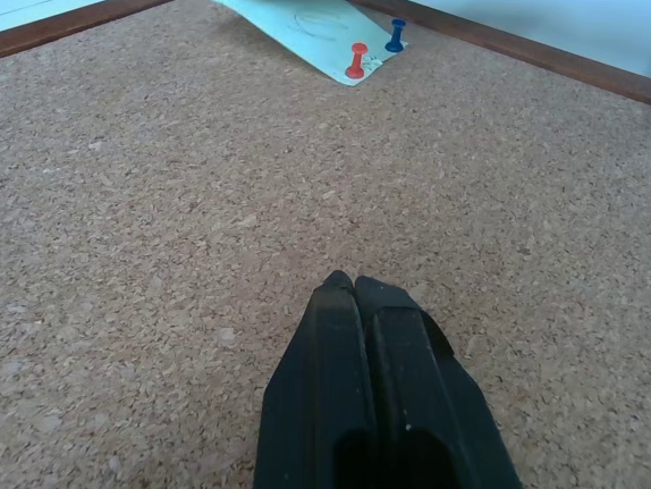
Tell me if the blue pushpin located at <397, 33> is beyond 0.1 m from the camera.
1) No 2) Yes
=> 2)
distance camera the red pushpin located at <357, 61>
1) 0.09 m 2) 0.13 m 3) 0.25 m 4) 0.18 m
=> 4)
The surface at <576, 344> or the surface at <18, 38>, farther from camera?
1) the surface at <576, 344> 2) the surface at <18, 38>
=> 2)
